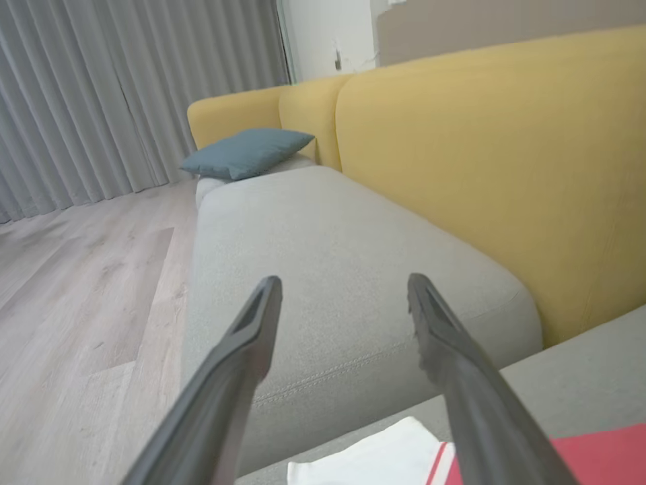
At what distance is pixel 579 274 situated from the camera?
0.469 meters

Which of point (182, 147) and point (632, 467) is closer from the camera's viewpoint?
point (632, 467)

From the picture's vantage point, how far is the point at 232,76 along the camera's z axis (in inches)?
123.41

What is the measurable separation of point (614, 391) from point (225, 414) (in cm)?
37.4

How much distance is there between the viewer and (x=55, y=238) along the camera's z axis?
2.309 m

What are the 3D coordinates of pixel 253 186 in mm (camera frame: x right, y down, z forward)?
(-245, -198, 1191)

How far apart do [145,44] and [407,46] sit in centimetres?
257.8

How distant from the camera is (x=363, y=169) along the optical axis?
1.180 metres

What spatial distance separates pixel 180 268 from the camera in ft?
5.086

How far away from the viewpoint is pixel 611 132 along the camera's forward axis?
1.268 ft

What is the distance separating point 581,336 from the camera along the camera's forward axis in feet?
1.223

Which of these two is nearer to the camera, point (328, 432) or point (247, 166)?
point (328, 432)

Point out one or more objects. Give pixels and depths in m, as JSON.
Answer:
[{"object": "wood floor", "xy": [46, 304], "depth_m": 1.441}]

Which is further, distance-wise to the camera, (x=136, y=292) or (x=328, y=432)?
(x=136, y=292)

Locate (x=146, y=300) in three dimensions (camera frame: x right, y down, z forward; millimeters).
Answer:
(-700, 232, 1326)

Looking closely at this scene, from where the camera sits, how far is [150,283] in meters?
1.461

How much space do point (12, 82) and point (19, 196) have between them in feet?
3.080

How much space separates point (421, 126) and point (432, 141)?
0.175 ft
